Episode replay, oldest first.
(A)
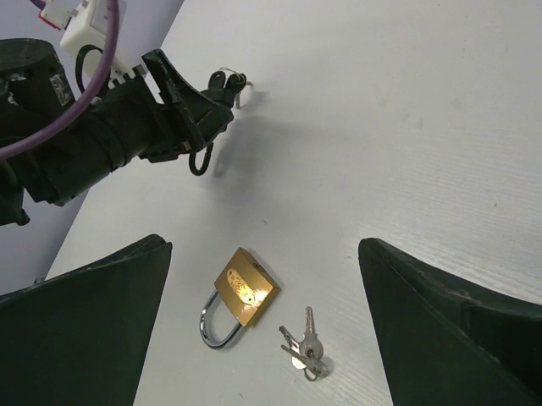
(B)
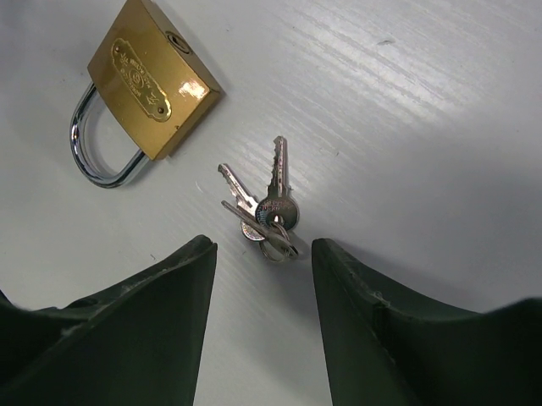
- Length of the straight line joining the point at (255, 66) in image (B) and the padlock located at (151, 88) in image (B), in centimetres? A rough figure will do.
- 5 centimeters.
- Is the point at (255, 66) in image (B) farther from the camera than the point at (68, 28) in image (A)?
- No.
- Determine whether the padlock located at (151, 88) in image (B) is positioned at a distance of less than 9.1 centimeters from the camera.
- No.
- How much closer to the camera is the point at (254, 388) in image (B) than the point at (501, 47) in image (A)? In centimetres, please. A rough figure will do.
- 9 centimeters.
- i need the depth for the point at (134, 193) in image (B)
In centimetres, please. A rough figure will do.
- 19 centimeters.
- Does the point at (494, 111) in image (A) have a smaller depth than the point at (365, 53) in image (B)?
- No.
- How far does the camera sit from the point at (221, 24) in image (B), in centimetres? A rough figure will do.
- 16 centimeters.
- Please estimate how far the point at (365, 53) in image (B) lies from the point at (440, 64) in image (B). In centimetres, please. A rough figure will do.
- 3 centimeters.
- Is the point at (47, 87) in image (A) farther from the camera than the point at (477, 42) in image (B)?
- Yes.
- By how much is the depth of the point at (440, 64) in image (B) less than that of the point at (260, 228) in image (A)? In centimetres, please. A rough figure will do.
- 24 centimeters.
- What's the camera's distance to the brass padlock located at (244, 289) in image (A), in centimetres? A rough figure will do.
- 33 centimeters.
